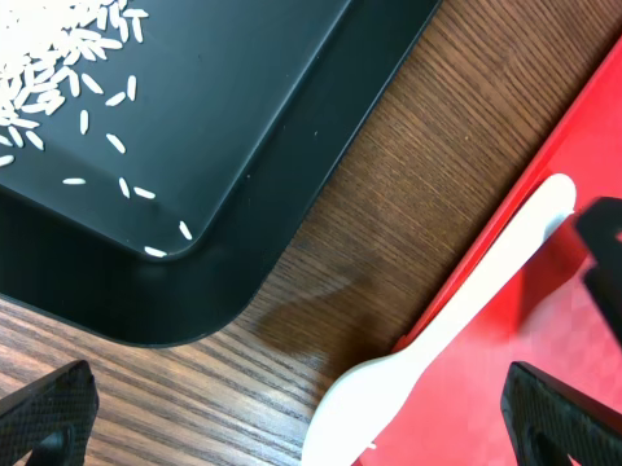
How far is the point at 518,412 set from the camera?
0.294ft

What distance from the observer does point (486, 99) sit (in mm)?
165

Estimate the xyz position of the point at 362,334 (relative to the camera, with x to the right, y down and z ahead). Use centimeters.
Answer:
(2.1, 4.2, 17.5)

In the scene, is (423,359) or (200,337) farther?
(423,359)

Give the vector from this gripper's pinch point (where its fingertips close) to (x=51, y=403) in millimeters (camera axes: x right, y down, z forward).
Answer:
(-46, -2, -17)

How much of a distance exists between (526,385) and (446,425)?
13.3cm

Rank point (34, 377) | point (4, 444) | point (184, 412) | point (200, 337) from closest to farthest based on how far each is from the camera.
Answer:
1. point (4, 444)
2. point (200, 337)
3. point (34, 377)
4. point (184, 412)

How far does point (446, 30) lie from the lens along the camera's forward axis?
0.501ft

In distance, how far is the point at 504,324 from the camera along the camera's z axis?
19.7 cm

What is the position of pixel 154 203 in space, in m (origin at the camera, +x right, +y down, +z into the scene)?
(-0.051, -0.009, 0.135)

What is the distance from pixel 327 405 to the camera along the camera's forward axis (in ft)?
0.470

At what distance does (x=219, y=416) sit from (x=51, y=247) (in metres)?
0.092

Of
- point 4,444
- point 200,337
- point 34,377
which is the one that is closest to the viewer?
point 4,444

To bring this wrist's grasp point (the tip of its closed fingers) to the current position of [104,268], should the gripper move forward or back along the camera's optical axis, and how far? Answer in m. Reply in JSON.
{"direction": "forward", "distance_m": 0.028}

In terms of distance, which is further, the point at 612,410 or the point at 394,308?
the point at 394,308

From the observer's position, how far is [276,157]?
0.131 m

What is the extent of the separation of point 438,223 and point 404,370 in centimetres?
6.0

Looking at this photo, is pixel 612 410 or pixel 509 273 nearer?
pixel 612 410

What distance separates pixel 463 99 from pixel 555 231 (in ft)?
0.259

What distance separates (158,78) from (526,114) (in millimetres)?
143

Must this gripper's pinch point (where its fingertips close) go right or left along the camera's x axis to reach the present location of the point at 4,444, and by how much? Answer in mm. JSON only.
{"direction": "left", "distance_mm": 47}

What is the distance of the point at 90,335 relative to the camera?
141mm

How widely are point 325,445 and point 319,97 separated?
11.4 centimetres

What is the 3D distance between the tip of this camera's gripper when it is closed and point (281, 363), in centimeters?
7.4

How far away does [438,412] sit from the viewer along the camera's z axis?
0.199 metres

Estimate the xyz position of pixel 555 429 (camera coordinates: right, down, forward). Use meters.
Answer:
(0.045, 0.036, 0.077)

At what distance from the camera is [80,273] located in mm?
114
